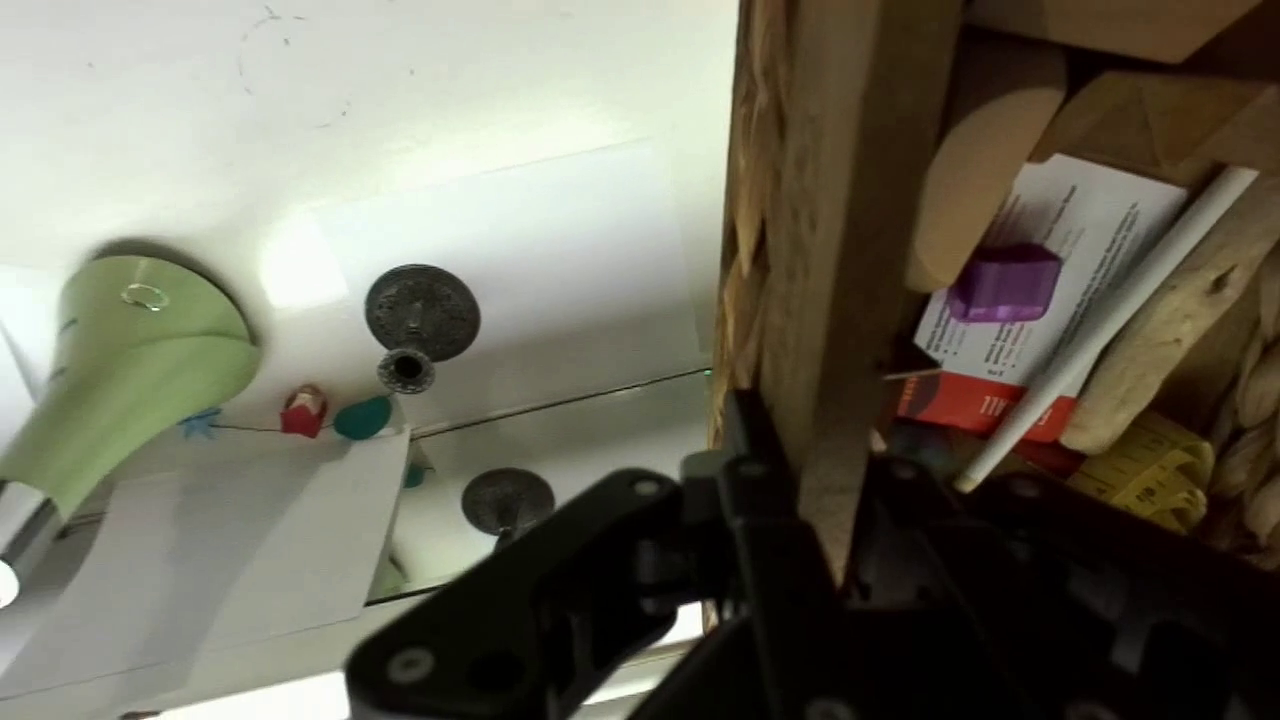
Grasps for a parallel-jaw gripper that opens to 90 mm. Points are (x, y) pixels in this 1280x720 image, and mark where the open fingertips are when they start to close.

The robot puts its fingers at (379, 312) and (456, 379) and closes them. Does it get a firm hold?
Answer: Yes

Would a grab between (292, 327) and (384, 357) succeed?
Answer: No

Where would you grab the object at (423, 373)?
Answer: [[371, 342], [450, 363]]

